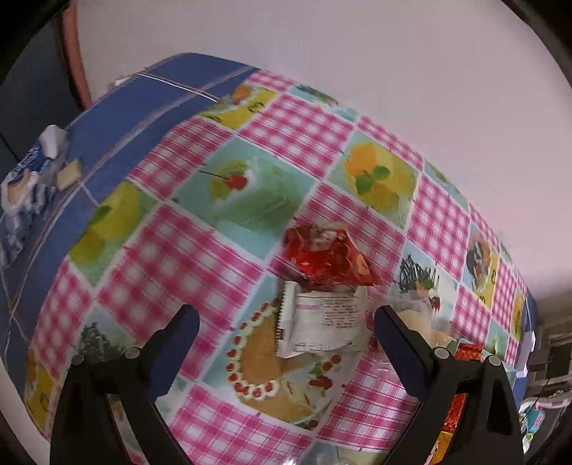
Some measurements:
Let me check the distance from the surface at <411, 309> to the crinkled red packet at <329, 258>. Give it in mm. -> It comes to 99 mm.
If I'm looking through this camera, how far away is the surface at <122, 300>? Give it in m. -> It's 0.158 m away.
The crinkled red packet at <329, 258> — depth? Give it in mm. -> 174 mm or so.
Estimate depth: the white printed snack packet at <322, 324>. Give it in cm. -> I'd estimate 17.4 cm.
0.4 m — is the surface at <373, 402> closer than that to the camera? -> Yes
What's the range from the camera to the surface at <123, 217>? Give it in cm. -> The camera is 18.3 cm from the surface at <123, 217>.
